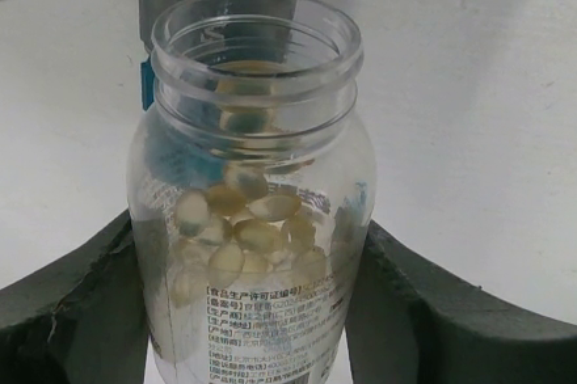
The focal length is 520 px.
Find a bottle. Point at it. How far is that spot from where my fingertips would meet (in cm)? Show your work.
Where the fingertips would meet: at (250, 211), depth ≈ 14.9 cm
Bottle: at (251, 171), depth ≈ 9.1 cm
Ahead = object depth - fingertip depth = 9.1 - 14.9 = -5.8 cm
Right of the fingertips ≈ 0.0 cm
Down from the fingertips ≈ -1.4 cm
Total distance = √(ahead² + right² + down²) = √((-5.8)² + 0.0² + (-1.4)²) = 6.0 cm
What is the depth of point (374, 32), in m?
0.149
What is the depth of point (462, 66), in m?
0.152
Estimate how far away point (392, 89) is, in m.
0.165
